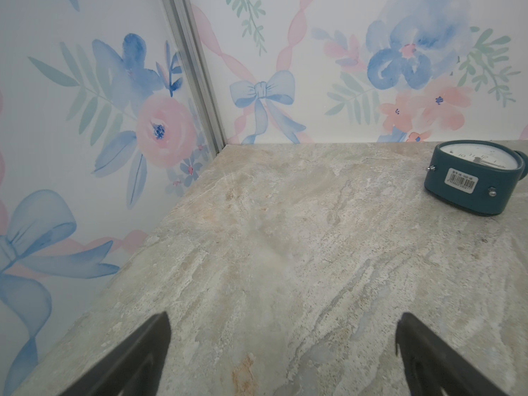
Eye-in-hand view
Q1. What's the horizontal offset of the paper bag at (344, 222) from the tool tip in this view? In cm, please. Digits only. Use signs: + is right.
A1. Can't see any paper bag

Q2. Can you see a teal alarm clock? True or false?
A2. True

